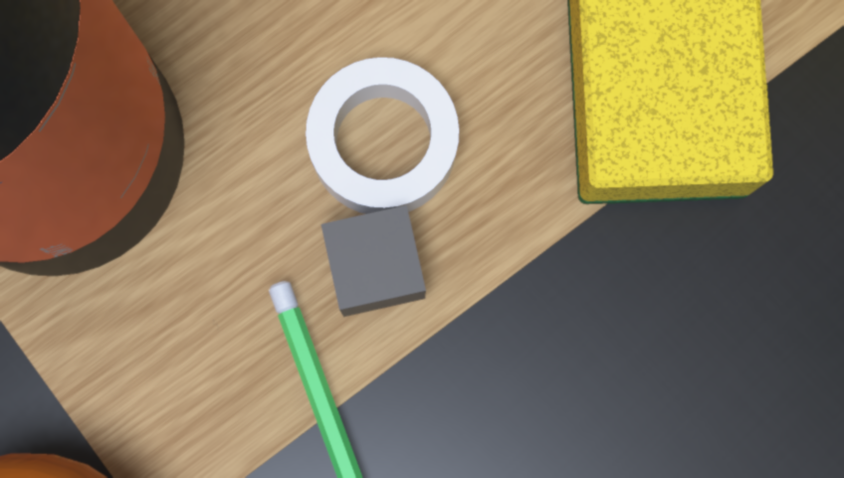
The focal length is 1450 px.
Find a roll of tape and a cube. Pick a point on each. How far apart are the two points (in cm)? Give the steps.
Roll of tape: pixel (375, 86), depth ≈ 47.7 cm
Cube: pixel (373, 261), depth ≈ 45.8 cm
Difference in the image plane ≈ 5.7 cm
Depth difference = 47.7 − 45.8 = 1.9 cm
Straight-line distance = √(difference in the image plane² + depth difference²) = √(5.7² + 1.9²) = 6.0 cm
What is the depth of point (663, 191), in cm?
46.8
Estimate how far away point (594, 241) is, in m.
0.490
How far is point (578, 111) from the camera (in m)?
0.477
